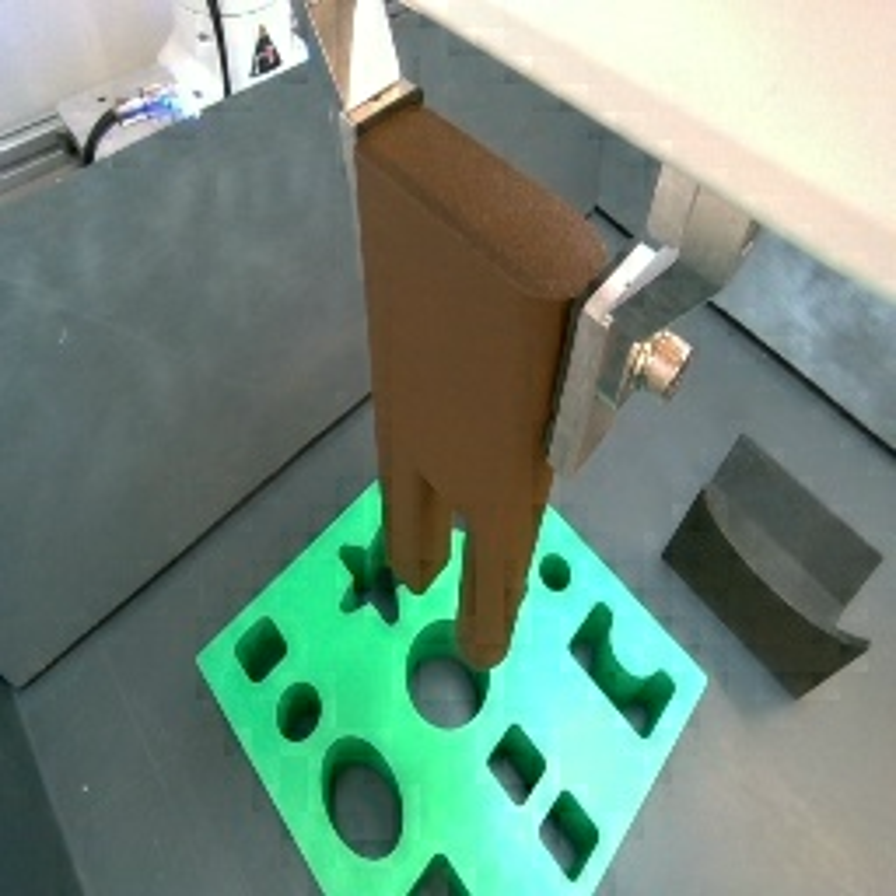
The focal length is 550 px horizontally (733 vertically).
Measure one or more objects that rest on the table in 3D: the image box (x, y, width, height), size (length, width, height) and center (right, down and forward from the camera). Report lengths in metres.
black curved block: [665, 438, 217, 258], [0.122, 0.121, 0.064], [0.260, 0.057, 0.431] m

